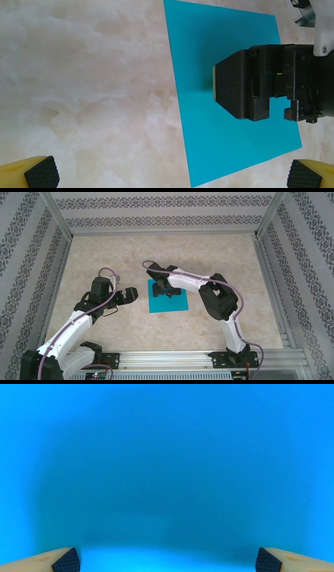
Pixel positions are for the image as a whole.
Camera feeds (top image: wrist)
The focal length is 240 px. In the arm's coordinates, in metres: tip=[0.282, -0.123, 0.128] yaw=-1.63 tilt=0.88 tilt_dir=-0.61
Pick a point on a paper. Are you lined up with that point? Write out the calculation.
Paper: pixel (219, 135)
Going straight down, the gripper lands at: (94, 157)
Error right in the picture ≈ 0.133 m
Error up in the picture ≈ 0.020 m
Picture right, in the arm's axes = (cos(yaw), sin(yaw)) = (cos(-1.63), sin(-1.63)) = (-0.059, -0.998)
Picture up, in the arm's axes = (-sin(yaw), cos(yaw)) = (0.998, -0.059)
Move = error right · picture right + error up · picture up = 0.133 · (-0.059, -0.998) + 0.020 · (0.998, -0.059) = (0.012, -0.134) m
New position = tip + move = (0.282, -0.123) + (0.012, -0.134) = (0.294, -0.257) m
Length of the move = √(0.012² + (-0.134)²) = 0.135 m
Lined up (within 0.02 m)? 0.135 ≥ 0.02, so no
